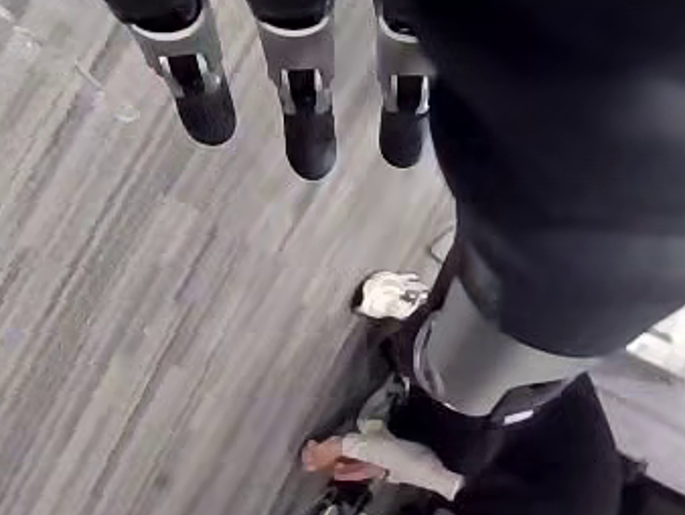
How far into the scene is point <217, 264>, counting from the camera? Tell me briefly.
The estimated depth of point <217, 264> from the camera is 42.9 in.
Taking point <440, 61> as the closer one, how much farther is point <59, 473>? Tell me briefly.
Point <59, 473> sits deeper in the scene than point <440, 61>, by 37.4 in.
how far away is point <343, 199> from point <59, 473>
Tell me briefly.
The direct distance between point <59, 473> and point <343, 199> works out to 27.6 in.
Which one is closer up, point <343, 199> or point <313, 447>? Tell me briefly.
Between point <313, 447> and point <343, 199>, the nearer to the camera turns out to be point <343, 199>.
